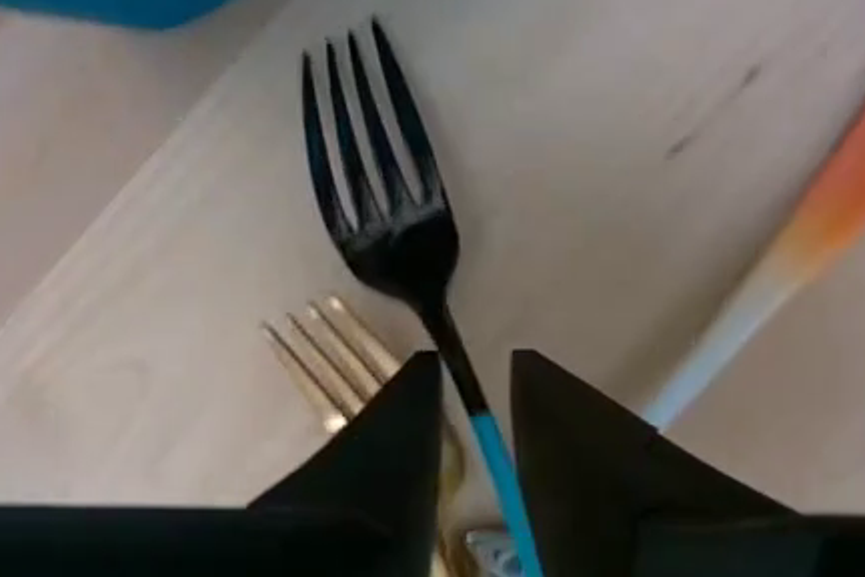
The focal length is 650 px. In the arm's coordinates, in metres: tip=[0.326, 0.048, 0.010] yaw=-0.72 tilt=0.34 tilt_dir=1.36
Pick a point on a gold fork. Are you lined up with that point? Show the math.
Gold fork: pixel (337, 359)
Spot straight below the gripper: (481, 353)
Offset right in the image ≈ -0.030 m
Offset up in the image ≈ -0.002 m
Image right, in the arm's axes = (cos(yaw), sin(yaw)) = (cos(-0.72), sin(-0.72)) = (0.752, -0.659)
Image up, in the arm's axes = (-sin(yaw), cos(yaw)) = (0.659, 0.752)
Move = offset right × image right + offset up × image up = -0.030 × (0.752, -0.659) + (-0.002) × (0.659, 0.752) = (-0.024, 0.018) m
New position = tip + move = (0.326, 0.048) + (-0.024, 0.018) = (0.302, 0.066) m
Length of the move = √((-0.024)² + 0.018²) = 0.030 m
Lined up (within 0.02 m)? 0.030 ≥ 0.02, so no
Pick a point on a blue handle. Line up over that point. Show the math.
Blue handle: pixel (493, 447)
Spot straight below the gripper: (481, 353)
Offset right in the image ≈ 0.002 m
Offset up in the image ≈ -0.018 m
Image right, in the arm's axes = (cos(yaw), sin(yaw)) = (cos(-0.72), sin(-0.72)) = (0.752, -0.659)
Image up, in the arm's axes = (-sin(yaw), cos(yaw)) = (0.659, 0.752)
Move = offset right × image right + offset up × image up = 0.002 × (0.752, -0.659) + (-0.018) × (0.659, 0.752) = (-0.010, -0.015) m
New position = tip + move = (0.326, 0.048) + (-0.010, -0.015) = (0.316, 0.033) m
Length of the move = √((-0.010)² + (-0.015)²) = 0.018 m
Already lined up (within 0.02 m)? 0.018 < 0.02, so yes
